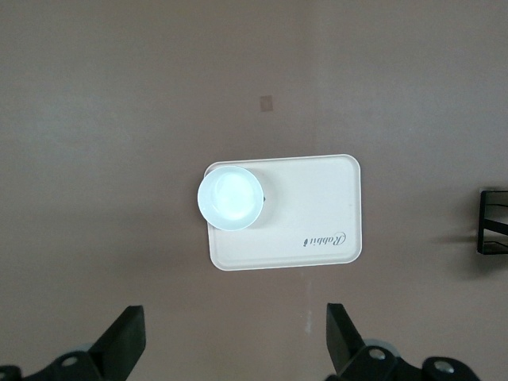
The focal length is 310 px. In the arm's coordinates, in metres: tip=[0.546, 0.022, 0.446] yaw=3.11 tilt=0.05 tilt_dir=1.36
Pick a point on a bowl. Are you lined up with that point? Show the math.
Bowl: pixel (230, 192)
Spot straight below the gripper: (253, 197)
Offset right in the picture ≈ -0.042 m
Offset up in the picture ≈ 0.009 m
Picture right, in the arm's axes = (cos(yaw), sin(yaw)) = (cos(3.11), sin(3.11)) = (-1.000, 0.032)
Picture up, in the arm's axes = (-sin(yaw), cos(yaw)) = (-0.032, -1.000)
Move = offset right * picture right + offset up * picture up = -0.042 * (-1.000, 0.032) + 0.009 * (-0.032, -1.000) = (0.042, -0.010) m
Goal = tip + move = (0.546, 0.022) + (0.042, -0.010) = (0.588, 0.012) m
Distance to move = sqrt(0.042^2 + (-0.010)^2) = 0.043 m
Lined up (within 0.02 m)? 0.043 >= 0.02, so no
